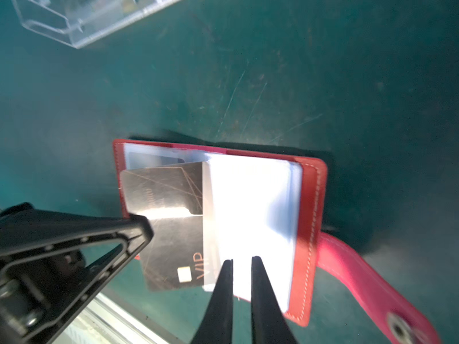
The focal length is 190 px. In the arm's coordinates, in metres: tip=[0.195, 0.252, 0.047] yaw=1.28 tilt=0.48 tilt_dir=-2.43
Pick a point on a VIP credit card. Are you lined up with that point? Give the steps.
VIP credit card: at (176, 250)
Where the gripper would land: (254, 241)
Gap right in the image ≈ -0.049 m
Gap up in the image ≈ -0.011 m
Image right, in the arm's axes = (cos(yaw), sin(yaw)) = (cos(1.28), sin(1.28)) = (0.287, 0.958)
Image up, in the arm's axes = (-sin(yaw), cos(yaw)) = (-0.958, 0.287)
Move = gap right × image right + gap up × image up = -0.049 × (0.287, 0.958) + (-0.011) × (-0.958, 0.287) = (-0.004, -0.050) m
Goal = tip + move = (0.195, 0.252) + (-0.004, -0.050) = (0.191, 0.202) m
Length of the move = √((-0.004)² + (-0.050)²) = 0.050 m
Lined up (within 0.02 m)? 0.050 ≥ 0.02, so no
